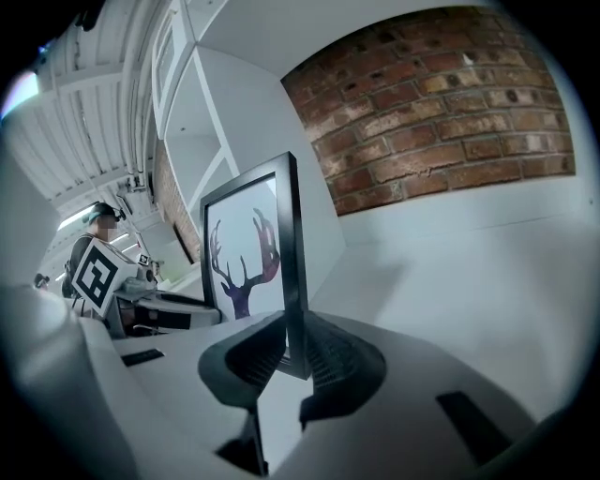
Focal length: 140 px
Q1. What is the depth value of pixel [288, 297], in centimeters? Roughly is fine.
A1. 11

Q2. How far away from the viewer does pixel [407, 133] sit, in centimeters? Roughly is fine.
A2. 23

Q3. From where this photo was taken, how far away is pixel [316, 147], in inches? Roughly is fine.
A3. 15

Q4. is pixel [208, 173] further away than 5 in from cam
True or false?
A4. True

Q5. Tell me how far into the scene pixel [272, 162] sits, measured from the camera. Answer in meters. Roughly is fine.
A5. 0.12

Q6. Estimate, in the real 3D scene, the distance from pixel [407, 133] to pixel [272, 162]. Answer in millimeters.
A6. 359

